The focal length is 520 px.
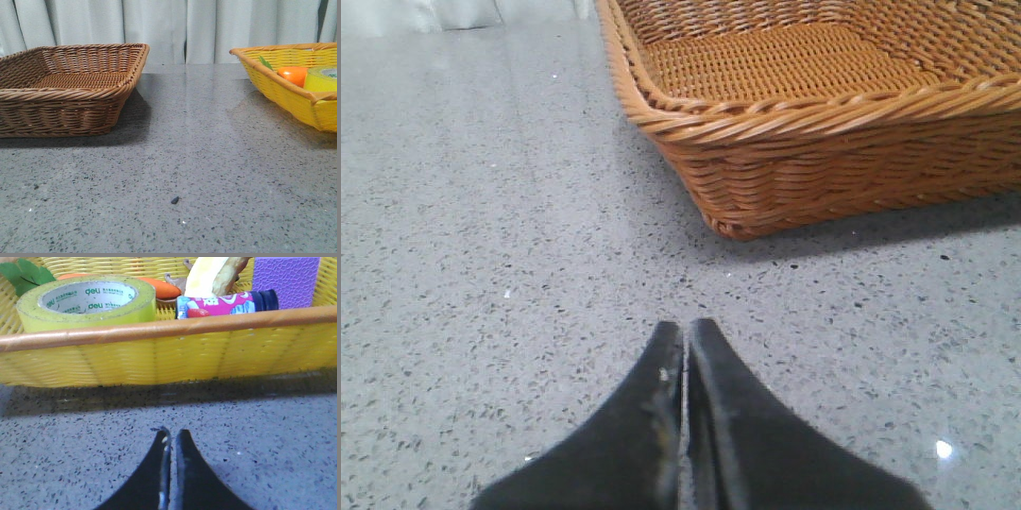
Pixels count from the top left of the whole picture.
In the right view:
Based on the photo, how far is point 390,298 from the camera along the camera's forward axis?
209 millimetres

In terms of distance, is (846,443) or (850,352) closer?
(846,443)

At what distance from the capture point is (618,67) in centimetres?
21.1

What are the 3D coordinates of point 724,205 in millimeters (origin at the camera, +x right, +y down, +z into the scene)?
(17, -11, 209)

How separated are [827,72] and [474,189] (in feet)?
0.790

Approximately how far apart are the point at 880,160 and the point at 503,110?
0.273m

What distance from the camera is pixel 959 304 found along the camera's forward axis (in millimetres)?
187

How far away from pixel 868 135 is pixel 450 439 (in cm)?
16.0

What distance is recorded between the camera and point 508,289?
0.209 meters

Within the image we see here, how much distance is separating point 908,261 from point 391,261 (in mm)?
215

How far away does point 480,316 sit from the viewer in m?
0.197

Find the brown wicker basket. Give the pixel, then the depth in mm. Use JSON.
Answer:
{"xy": [819, 158], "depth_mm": 185}

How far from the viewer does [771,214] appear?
0.688 ft

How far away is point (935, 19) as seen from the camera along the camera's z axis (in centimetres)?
35.1

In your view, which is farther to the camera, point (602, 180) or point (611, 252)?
point (602, 180)

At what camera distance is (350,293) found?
0.213 metres

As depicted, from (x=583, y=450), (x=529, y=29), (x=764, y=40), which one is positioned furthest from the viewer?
(x=529, y=29)

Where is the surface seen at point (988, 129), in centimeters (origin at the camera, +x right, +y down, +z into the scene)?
(10.8, -3.7, 18.7)
